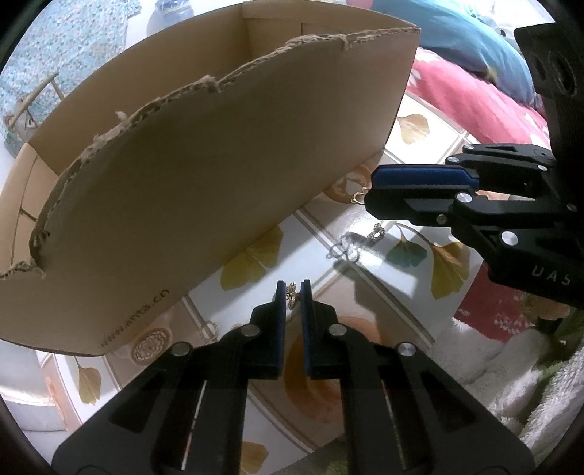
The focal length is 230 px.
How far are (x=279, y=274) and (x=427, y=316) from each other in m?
0.105

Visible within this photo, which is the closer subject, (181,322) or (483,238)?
(483,238)

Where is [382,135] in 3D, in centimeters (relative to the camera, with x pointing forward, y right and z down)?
(16.8, 7.5, -8.3)

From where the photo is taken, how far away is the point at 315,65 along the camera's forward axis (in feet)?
0.255

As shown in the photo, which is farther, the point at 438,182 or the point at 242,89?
the point at 438,182

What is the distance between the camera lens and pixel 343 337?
0.244ft

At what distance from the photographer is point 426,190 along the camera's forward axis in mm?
93

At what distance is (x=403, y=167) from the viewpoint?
0.350 feet

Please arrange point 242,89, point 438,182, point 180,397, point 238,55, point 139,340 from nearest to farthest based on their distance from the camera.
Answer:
point 180,397
point 242,89
point 438,182
point 139,340
point 238,55

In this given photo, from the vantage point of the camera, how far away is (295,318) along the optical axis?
129mm

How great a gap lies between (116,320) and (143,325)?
0.027 metres

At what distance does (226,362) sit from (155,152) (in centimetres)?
7.4

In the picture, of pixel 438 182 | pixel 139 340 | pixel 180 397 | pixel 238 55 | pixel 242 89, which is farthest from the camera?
pixel 238 55

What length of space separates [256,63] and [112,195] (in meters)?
0.070

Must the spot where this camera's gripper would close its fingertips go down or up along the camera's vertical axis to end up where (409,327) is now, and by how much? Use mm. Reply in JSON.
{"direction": "down", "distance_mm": 26}

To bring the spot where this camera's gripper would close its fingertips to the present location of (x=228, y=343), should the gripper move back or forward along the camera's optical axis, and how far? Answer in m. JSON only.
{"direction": "back", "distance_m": 0.060}

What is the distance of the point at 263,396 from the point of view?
0.109m

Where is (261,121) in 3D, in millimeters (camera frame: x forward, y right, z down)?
(85, -13, -47)

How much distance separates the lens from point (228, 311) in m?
0.135

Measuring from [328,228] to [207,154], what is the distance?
0.325 ft

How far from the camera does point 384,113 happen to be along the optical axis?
0.144 meters

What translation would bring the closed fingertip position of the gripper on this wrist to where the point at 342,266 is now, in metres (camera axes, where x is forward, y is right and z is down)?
(0.012, 0.032, -0.013)

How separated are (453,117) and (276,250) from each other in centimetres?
29.7

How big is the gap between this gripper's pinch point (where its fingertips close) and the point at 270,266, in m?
0.025

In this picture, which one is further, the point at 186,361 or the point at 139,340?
the point at 139,340

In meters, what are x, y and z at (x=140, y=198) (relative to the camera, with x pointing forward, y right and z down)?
(0.071, -0.059, -0.013)

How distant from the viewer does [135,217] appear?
75 mm
